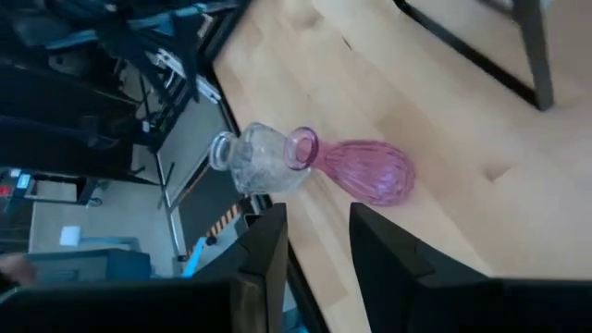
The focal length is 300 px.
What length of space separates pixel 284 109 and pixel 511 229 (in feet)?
1.094

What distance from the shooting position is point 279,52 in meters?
0.511

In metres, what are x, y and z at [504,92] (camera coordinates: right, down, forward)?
(0.191, -0.065, 0.271)

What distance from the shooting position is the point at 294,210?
42.3 centimetres

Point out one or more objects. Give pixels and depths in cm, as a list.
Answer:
- pink vase [359,173]: 26.9 cm

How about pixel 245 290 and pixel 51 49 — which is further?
pixel 51 49

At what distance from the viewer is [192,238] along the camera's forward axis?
6.873 ft

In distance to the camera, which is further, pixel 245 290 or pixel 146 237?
pixel 146 237

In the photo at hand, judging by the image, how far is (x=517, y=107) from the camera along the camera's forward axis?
0.262 metres

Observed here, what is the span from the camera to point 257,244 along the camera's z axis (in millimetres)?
71

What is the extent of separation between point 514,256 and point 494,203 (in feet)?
0.149

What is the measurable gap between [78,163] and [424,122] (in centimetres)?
252.5

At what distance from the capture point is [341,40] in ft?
1.376

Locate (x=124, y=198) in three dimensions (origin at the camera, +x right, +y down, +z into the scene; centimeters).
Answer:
(-176.3, 36.0, 309.7)

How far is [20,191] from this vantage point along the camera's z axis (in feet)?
10.202

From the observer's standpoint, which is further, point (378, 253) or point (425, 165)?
point (425, 165)

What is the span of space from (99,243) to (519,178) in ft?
5.978

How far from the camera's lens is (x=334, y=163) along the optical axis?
255 mm
